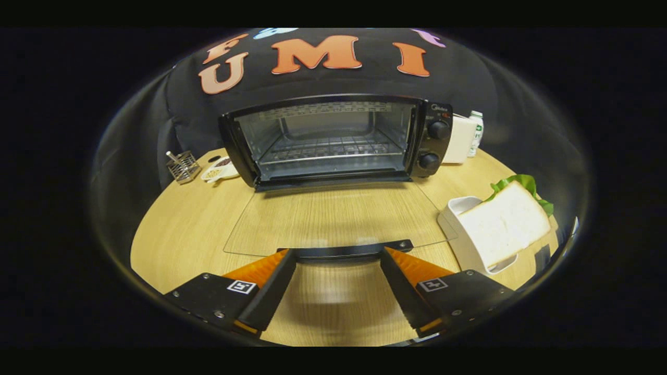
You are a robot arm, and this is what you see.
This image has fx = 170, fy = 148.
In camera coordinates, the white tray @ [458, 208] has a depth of 0.220 m.
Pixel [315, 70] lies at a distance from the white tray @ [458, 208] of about 0.680 m.
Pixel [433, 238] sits 0.215 m from the camera.
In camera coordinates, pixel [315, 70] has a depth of 0.475 m.
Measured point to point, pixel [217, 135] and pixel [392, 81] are 0.849 m apart.
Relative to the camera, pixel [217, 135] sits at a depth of 0.653 m.
